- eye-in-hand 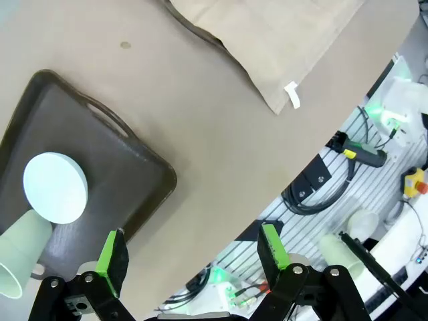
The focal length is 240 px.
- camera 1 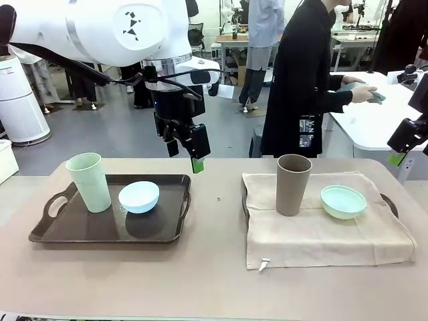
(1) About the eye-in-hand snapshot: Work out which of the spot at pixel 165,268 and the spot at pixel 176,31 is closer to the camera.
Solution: The spot at pixel 176,31
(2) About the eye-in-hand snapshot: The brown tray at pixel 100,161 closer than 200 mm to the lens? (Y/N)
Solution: N
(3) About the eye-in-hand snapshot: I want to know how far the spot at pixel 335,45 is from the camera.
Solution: 345 mm
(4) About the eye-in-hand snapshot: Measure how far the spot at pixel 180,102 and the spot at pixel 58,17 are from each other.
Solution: 249 mm
